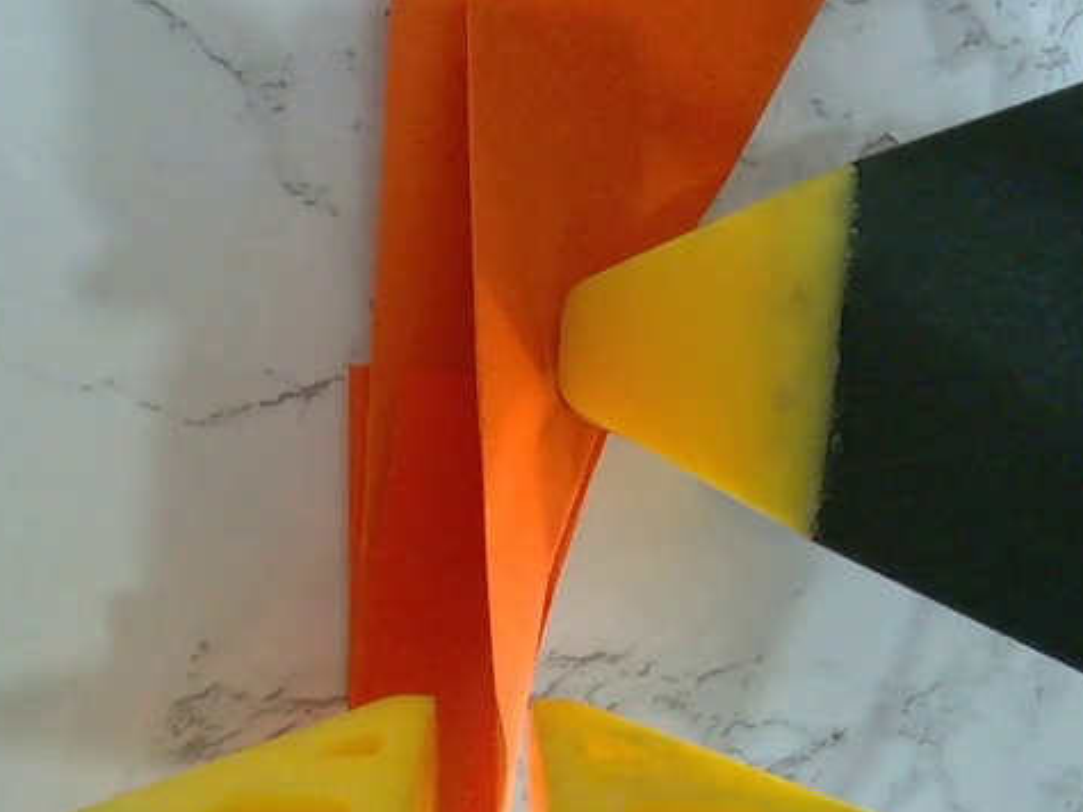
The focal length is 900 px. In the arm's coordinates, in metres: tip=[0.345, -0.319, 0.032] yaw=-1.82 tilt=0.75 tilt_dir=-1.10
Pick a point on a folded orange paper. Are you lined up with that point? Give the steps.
Folded orange paper: pixel (502, 268)
Where the gripper would land if lowered straight down: (401, 702)
Offset right in the picture ≈ 0.011 m
Offset up in the picture ≈ 0.053 m
Picture right, in the arm's axes = (cos(yaw), sin(yaw)) = (cos(-1.82), sin(-1.82)) = (-0.247, -0.969)
Picture up, in the arm's axes = (-sin(yaw), cos(yaw)) = (0.969, -0.247)
Move = offset right × picture right + offset up × picture up = 0.011 × (-0.247, -0.969) + 0.053 × (0.969, -0.247) = (0.049, -0.024) m
New position = tip + move = (0.345, -0.319) + (0.049, -0.024) = (0.394, -0.343) m
Length of the move = √(0.049² + (-0.024)²) = 0.055 m
Lined up (within 0.02 m)? 0.055 ≥ 0.02, so no
